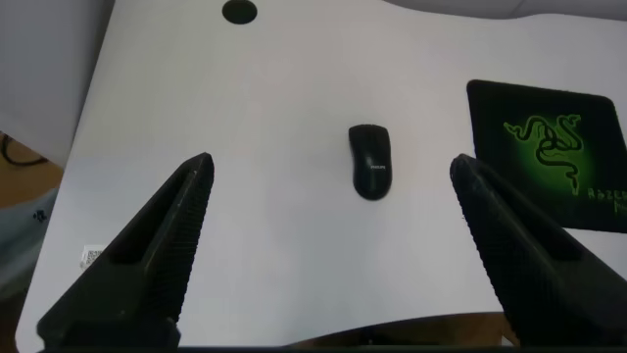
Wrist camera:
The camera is 41.8 cm above the table.
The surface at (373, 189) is 1.9 cm above the table.
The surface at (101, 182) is 0.0 cm above the table.
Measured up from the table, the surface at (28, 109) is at 8.1 cm.
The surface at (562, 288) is 34.7 cm above the table.
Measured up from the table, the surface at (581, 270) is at 34.5 cm.
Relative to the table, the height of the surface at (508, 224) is 33.3 cm.
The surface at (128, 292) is 33.7 cm above the table.
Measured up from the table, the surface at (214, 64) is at 0.0 cm.
